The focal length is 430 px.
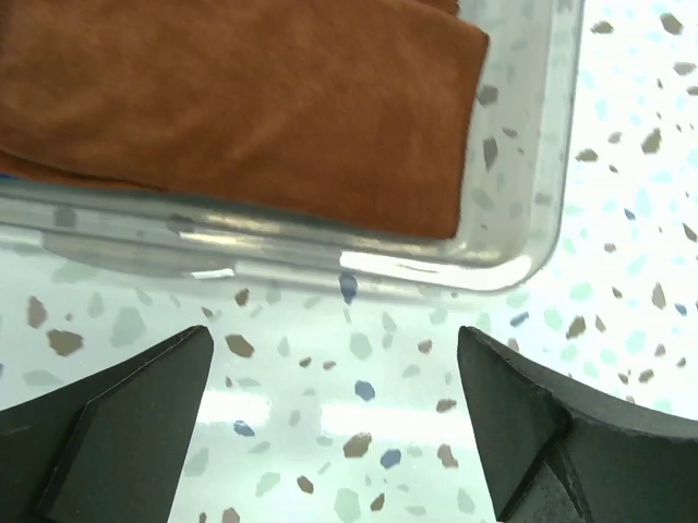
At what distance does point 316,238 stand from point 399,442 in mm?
156

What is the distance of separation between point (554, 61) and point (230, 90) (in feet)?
0.62

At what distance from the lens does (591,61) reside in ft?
1.10

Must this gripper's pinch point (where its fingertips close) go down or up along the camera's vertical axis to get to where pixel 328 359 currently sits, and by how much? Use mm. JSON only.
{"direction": "down", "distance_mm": 41}

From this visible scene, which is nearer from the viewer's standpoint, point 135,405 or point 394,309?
point 135,405

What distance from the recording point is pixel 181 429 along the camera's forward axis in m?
0.12

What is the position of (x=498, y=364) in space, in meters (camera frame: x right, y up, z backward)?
(0.036, -0.025, -0.107)

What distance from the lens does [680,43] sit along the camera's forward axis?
0.35 meters

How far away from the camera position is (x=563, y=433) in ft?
0.25

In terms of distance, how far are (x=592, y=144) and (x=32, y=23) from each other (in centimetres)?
38.7

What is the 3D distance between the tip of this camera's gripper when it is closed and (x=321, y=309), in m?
0.15

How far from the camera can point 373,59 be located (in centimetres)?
27.3

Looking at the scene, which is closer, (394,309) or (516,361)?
(516,361)

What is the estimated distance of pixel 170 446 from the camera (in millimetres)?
115

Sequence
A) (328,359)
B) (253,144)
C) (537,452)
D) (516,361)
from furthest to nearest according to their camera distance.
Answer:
(328,359) → (253,144) → (516,361) → (537,452)

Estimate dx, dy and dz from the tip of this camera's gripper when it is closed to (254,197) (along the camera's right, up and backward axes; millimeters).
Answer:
(-55, 67, -118)

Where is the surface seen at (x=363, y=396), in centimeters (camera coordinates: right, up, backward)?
(0.5, -9.2, -29.8)

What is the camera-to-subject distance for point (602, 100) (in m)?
0.34

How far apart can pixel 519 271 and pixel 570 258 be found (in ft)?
0.41

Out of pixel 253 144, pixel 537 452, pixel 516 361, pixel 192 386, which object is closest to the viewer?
pixel 537 452

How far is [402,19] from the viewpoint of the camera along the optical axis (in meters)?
0.27

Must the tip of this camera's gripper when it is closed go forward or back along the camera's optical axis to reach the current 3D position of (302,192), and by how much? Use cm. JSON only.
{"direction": "forward", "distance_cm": 12.4}

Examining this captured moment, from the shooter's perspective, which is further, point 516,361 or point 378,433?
point 378,433

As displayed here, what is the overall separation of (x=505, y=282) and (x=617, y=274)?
0.16 m

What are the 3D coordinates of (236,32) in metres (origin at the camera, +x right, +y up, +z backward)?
(-0.074, 0.143, -0.259)

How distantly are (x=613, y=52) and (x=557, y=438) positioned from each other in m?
0.37

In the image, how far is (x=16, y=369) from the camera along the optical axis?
0.27 metres
